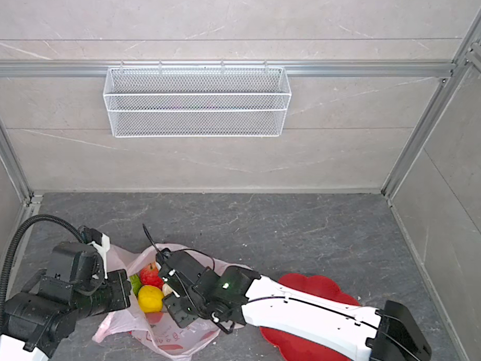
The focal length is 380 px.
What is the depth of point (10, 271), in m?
0.502
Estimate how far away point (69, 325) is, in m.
0.518
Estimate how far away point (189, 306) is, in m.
0.691
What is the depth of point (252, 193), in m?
1.239
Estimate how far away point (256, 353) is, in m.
0.897
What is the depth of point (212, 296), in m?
0.576
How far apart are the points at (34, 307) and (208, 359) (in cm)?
51.2
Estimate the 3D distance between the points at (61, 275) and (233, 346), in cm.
52.1
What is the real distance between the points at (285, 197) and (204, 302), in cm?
71.0
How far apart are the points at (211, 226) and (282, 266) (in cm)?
24.0
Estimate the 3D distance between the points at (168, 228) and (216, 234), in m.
0.146
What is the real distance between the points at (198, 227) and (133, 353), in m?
0.416
